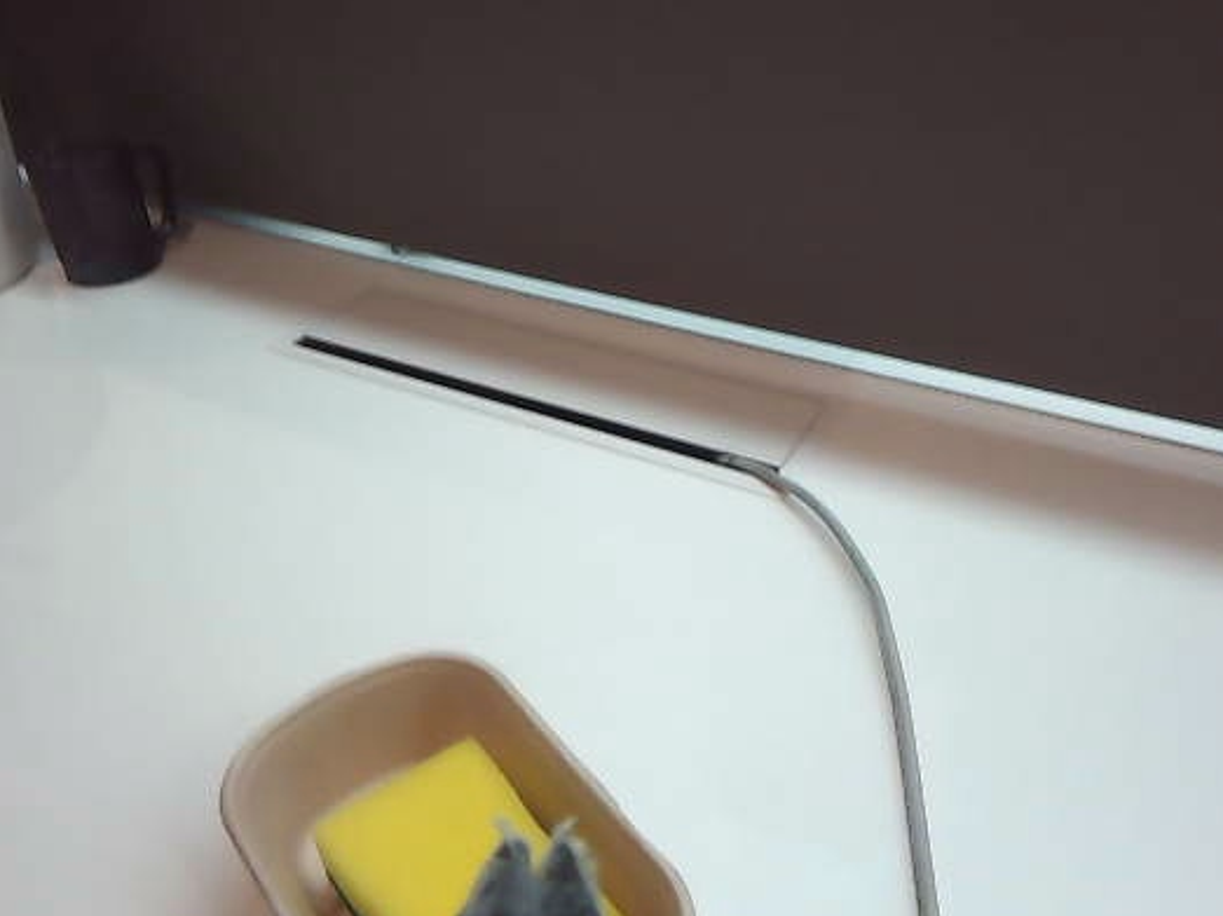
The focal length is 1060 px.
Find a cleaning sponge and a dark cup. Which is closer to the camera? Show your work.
Cleaning sponge: at (406, 846), depth: about 38.3 cm
Dark cup: at (104, 193), depth: about 81.2 cm
Depths: 38.3 < 81.2
Closer to the camera: cleaning sponge
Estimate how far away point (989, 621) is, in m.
0.510
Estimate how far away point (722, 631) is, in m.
0.513
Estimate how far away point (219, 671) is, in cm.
50.9
